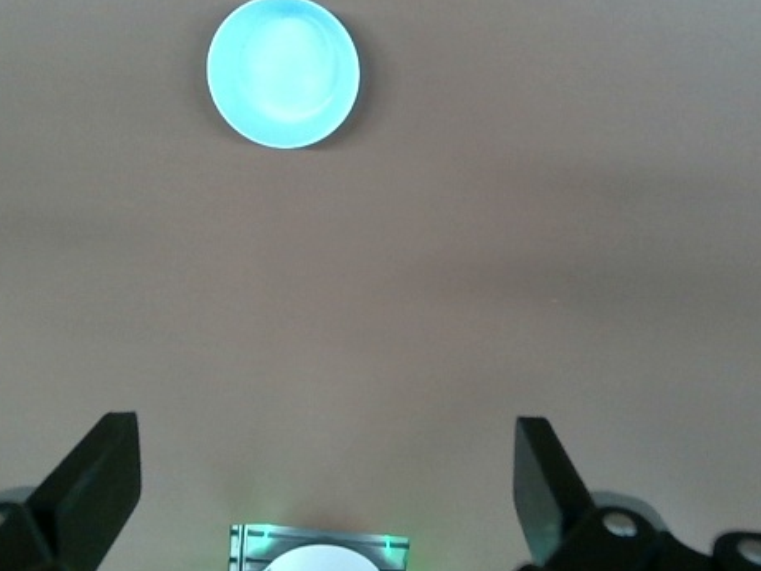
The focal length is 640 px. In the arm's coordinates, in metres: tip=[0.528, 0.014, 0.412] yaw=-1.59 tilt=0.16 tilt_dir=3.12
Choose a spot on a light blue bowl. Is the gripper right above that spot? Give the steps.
Light blue bowl: pixel (281, 60)
Going straight down, the gripper lands at: (358, 137)
Offset right in the image ≈ -0.063 m
Offset up in the image ≈ 0.068 m
Image right, in the arm's axes = (cos(yaw), sin(yaw)) = (cos(-1.59), sin(-1.59)) = (-0.019, -1.000)
Image up, in the arm's axes = (-sin(yaw), cos(yaw)) = (1.000, -0.019)
Move = offset right * image right + offset up * image up = -0.063 * (-0.019, -1.000) + 0.068 * (1.000, -0.019) = (0.069, 0.062) m
New position = tip + move = (0.528, 0.014) + (0.069, 0.062) = (0.597, 0.076) m
Distance to move = sqrt(0.069^2 + 0.062^2) = 0.093 m
Lined up (within 0.02 m)? 0.093 >= 0.02, so no
